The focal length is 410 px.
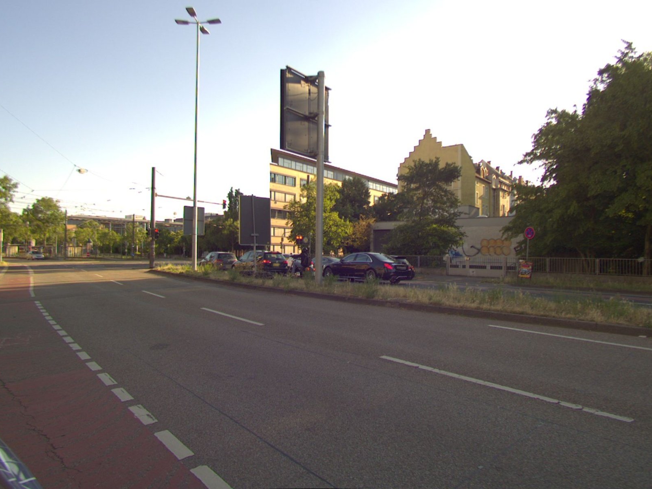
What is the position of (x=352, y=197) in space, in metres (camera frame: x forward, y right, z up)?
(54.95, 3.50, 6.22)

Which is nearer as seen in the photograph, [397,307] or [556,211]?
[397,307]

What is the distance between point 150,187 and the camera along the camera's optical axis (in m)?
32.4

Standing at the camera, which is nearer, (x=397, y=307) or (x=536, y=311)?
(x=536, y=311)

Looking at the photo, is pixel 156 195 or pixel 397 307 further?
pixel 156 195

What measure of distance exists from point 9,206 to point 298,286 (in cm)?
4887

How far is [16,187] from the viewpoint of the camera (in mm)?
48784

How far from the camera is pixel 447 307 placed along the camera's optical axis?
933 centimetres

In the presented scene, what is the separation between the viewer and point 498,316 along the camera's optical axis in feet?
27.9

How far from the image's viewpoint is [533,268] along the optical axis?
838 inches

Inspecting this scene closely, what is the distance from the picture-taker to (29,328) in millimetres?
7934

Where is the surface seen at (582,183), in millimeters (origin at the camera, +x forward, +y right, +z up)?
(24137, 14963, 3441)

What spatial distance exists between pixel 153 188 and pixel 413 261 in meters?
21.4

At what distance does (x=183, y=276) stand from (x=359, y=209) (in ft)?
124

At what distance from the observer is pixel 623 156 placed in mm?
20731

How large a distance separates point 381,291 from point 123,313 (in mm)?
6971

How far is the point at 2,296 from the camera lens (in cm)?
1394

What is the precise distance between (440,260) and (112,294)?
22824 millimetres

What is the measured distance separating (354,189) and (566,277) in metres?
35.9

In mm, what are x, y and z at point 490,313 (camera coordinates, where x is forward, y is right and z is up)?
(8591, 3422, -1413)

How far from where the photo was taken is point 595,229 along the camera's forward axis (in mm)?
22532

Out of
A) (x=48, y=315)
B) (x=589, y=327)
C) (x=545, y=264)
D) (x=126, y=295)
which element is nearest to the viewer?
(x=589, y=327)

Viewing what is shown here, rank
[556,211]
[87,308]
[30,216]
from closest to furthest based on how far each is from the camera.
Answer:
[87,308]
[556,211]
[30,216]
